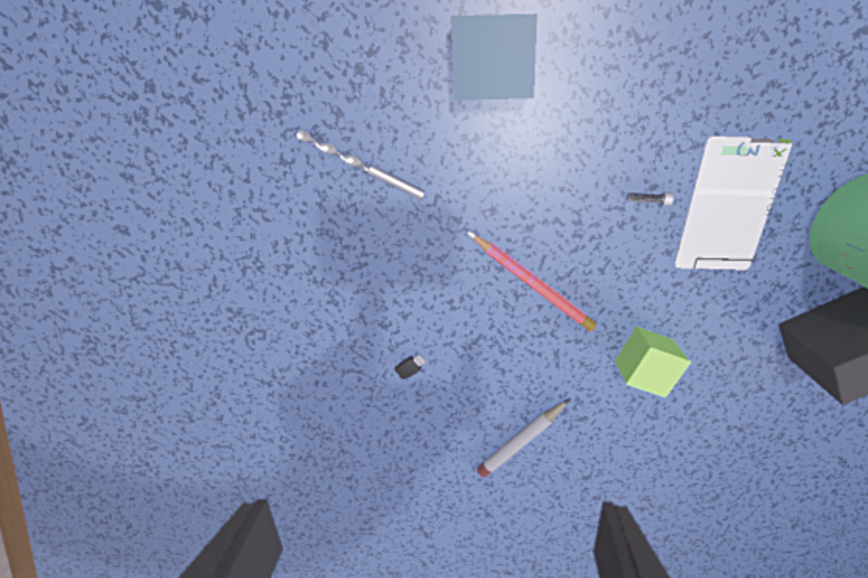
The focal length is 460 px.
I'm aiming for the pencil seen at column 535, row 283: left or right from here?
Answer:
Right
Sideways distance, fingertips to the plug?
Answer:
1.8 inches left
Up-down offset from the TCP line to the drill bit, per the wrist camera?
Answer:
1.6 inches up
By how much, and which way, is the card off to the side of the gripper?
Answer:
7.0 inches right
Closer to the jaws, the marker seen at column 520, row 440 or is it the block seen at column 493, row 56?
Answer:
The block
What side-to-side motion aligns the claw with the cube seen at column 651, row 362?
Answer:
5.2 inches right
